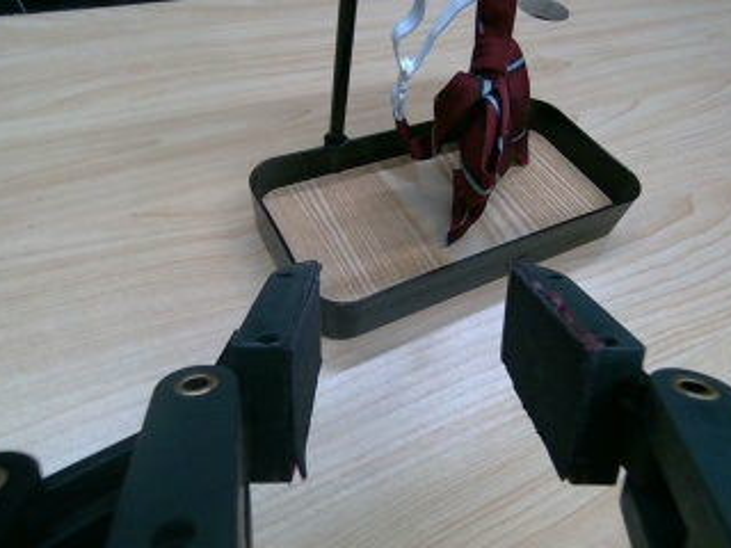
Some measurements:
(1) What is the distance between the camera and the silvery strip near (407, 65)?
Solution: 22.9 centimeters.
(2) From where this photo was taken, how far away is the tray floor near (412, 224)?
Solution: 26.4 centimeters.
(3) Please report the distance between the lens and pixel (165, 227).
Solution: 25.8 centimeters.
